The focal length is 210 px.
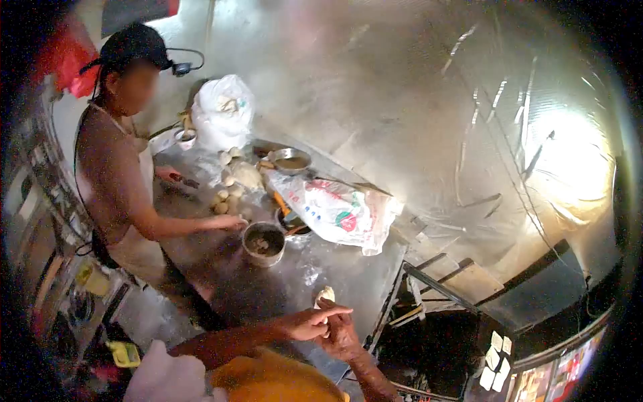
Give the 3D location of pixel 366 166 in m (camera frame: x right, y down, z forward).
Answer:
(0.221, -0.169, 0.883)

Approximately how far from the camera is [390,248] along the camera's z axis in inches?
36.39

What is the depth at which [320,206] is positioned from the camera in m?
0.843

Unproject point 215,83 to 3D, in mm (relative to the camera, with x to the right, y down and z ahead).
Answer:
(-513, -610, 819)

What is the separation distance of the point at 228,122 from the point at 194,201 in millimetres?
422

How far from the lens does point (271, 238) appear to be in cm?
73.0

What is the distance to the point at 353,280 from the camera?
77.9 cm

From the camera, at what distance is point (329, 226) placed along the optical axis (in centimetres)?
81.2

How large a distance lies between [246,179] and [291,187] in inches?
9.58

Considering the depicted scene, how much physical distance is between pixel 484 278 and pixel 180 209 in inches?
57.70

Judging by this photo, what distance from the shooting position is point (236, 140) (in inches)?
40.23

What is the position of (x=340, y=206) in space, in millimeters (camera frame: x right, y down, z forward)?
(100, 8, 854)

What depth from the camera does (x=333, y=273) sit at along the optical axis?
781mm

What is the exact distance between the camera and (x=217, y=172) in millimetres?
935

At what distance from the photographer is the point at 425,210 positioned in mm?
826
